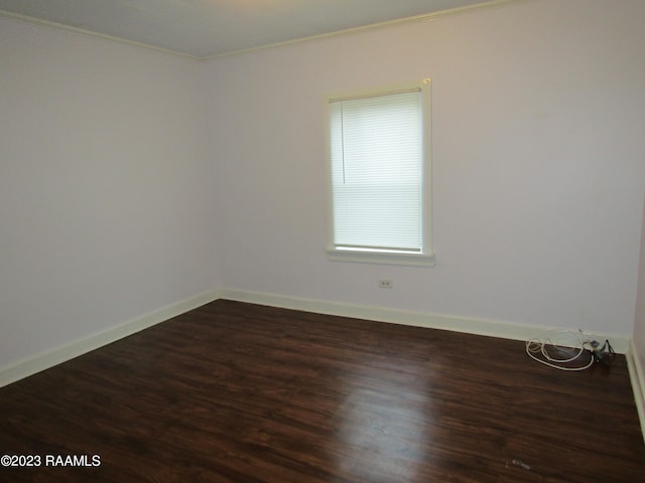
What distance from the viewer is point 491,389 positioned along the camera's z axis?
9.29 ft

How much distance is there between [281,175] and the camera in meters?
4.44

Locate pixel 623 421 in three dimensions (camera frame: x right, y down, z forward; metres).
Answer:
(1.73, 1.04, 2.45)

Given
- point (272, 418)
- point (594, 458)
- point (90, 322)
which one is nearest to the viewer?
point (594, 458)

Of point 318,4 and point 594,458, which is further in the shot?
point 318,4

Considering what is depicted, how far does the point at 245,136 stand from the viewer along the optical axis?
180 inches

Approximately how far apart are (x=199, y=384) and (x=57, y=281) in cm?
150

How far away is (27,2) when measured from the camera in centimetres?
287

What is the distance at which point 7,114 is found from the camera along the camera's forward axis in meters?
3.07

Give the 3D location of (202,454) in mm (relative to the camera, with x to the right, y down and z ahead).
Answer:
(-655, 1159, 2307)

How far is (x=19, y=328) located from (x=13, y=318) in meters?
0.09

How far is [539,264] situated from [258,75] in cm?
320

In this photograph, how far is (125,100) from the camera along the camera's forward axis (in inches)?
154

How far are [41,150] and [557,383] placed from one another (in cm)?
415

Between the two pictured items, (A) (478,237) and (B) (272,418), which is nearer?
(B) (272,418)

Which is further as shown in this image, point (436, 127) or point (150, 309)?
point (150, 309)

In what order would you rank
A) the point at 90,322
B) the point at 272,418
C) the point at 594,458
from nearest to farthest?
1. the point at 594,458
2. the point at 272,418
3. the point at 90,322

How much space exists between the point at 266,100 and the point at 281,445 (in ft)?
10.8

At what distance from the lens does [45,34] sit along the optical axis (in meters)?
3.25

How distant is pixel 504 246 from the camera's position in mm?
3516

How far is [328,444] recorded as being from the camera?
7.69ft

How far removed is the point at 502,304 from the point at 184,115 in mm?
3670

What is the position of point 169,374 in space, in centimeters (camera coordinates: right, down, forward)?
(-116, 102, 323)
